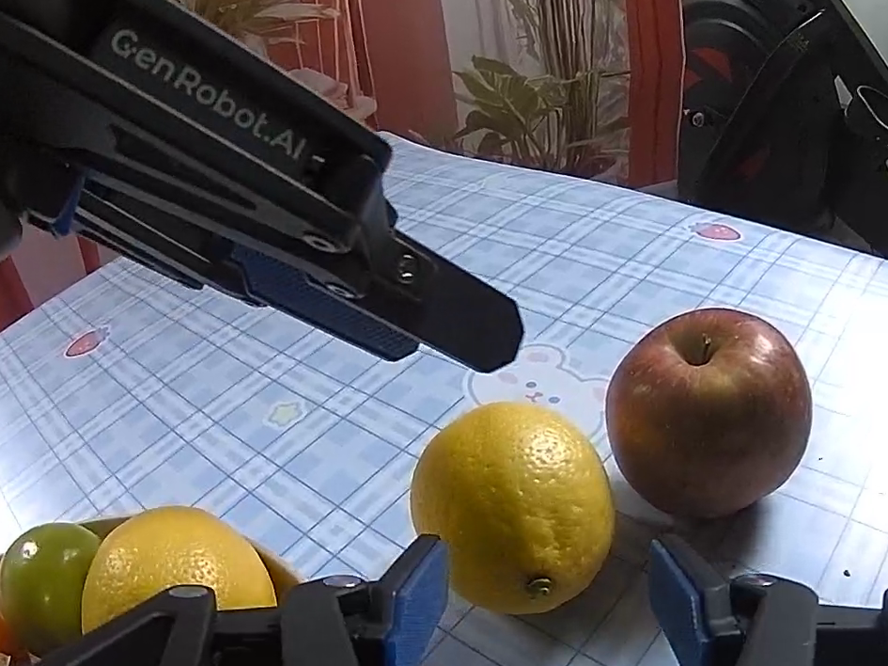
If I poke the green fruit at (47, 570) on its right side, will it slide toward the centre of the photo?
No

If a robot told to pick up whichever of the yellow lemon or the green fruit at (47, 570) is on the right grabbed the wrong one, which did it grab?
The green fruit

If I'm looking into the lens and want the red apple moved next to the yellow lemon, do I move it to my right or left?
Right

